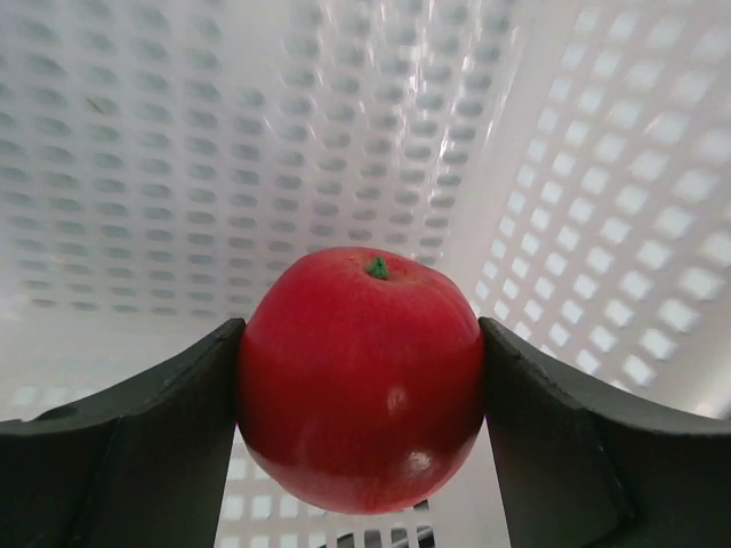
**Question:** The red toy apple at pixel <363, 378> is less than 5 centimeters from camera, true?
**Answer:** no

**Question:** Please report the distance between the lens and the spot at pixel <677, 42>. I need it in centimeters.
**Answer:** Looks like 11.3 centimeters.

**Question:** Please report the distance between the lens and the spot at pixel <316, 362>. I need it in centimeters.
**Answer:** 10.6 centimeters from the camera.

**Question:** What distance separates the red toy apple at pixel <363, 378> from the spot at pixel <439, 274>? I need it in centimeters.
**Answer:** Roughly 5.1 centimeters in a straight line.

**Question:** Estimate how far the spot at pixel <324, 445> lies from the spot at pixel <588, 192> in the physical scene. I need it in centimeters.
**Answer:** Estimated: 10.8 centimeters.

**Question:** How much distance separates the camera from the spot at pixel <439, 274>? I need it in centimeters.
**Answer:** The depth is 14.2 centimeters.

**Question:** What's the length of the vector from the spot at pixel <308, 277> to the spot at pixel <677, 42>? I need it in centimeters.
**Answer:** About 11.3 centimeters apart.

